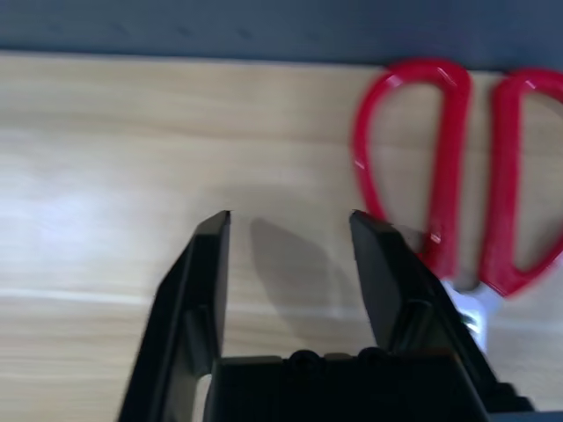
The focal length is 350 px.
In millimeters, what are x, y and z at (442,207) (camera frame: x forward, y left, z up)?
(136, -63, 2)

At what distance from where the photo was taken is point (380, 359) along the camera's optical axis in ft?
0.220

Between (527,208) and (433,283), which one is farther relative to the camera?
(527,208)

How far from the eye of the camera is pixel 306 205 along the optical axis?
0.144 m

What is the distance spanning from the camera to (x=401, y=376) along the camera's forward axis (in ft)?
0.205

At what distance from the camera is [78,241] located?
147 mm

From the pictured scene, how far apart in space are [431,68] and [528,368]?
0.123 meters

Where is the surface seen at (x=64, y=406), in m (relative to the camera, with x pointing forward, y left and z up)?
(0.142, 0.090, -0.080)

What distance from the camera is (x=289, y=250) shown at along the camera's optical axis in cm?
14.3

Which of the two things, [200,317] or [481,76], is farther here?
[481,76]

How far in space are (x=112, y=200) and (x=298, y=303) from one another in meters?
0.090

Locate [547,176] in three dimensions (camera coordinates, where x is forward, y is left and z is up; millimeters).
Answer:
(141, -109, 15)

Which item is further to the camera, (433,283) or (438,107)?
(438,107)

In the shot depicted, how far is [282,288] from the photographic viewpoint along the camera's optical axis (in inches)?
5.58

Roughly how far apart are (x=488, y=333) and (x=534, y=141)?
0.267 ft

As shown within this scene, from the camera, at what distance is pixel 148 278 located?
0.473 feet

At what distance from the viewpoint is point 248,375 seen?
0.063 metres

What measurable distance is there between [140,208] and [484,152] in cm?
14.6

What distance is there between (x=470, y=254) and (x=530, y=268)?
0.079ft

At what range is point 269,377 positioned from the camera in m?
0.063
